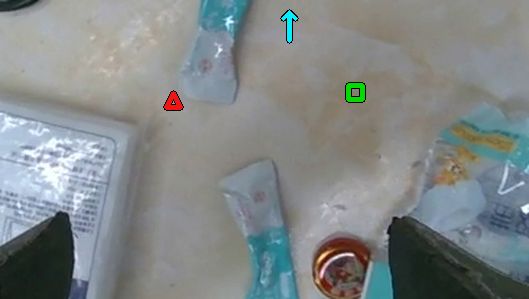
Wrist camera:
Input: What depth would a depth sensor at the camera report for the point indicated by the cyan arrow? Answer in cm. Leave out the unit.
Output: 24.4
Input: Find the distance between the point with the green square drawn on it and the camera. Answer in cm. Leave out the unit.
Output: 24.9
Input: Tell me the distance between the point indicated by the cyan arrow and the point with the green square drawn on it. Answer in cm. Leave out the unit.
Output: 4.1
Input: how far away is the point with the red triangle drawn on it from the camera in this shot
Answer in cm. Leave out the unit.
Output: 25.4
